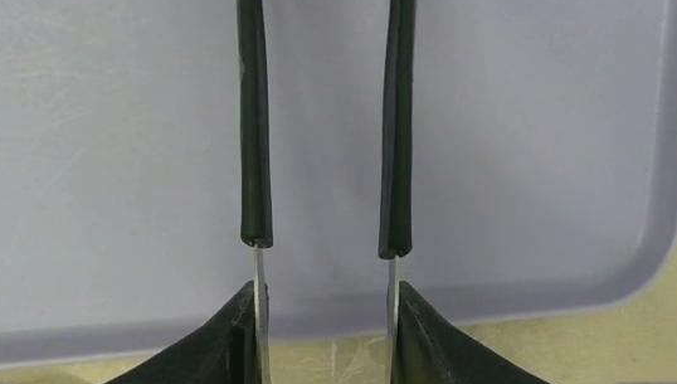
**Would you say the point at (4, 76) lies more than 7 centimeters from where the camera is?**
Yes.

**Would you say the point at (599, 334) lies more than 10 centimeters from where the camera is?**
Yes.

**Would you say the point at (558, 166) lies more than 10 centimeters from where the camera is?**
Yes.

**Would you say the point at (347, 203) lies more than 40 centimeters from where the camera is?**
No.

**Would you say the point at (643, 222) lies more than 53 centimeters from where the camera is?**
No.

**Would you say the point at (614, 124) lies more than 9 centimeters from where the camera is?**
Yes.

